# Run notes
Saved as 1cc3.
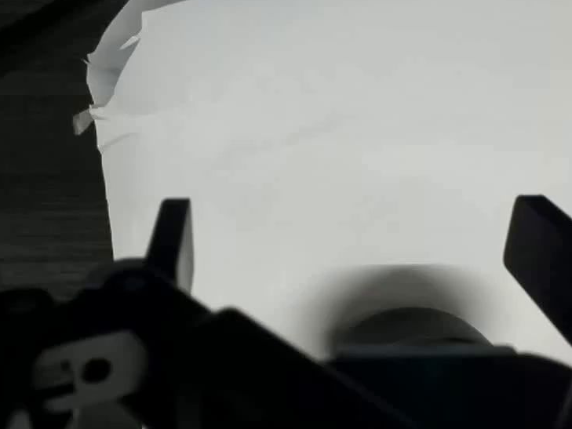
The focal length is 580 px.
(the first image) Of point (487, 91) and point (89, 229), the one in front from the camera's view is point (487, 91).
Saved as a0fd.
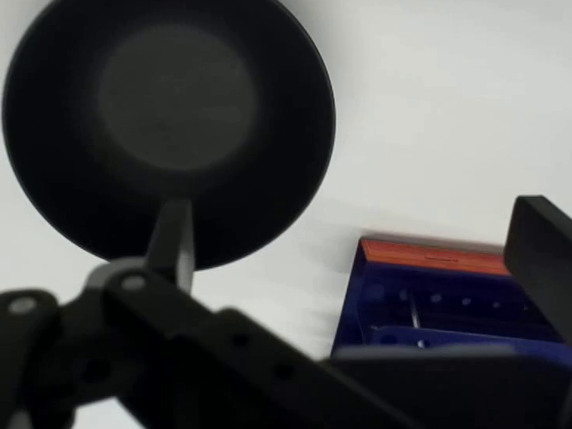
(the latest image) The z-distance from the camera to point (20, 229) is 39.5 cm.
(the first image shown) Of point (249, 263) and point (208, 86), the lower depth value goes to point (208, 86).
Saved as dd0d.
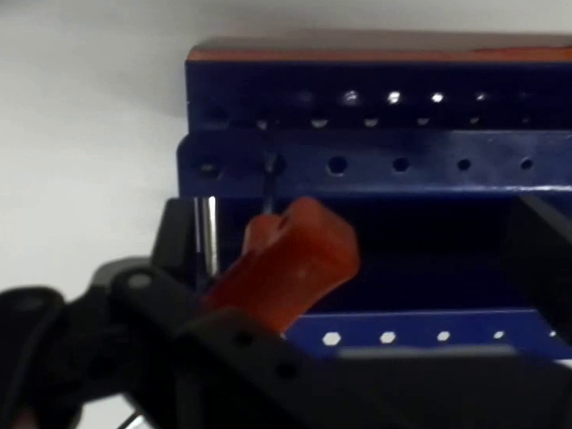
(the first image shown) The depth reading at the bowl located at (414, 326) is 49.4 cm.
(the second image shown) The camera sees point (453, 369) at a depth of 9.1 cm.
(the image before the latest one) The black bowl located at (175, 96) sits 36.3 cm from the camera.
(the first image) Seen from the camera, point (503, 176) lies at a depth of 48.0 cm.
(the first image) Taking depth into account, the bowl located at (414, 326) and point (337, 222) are 11.0 cm apart.
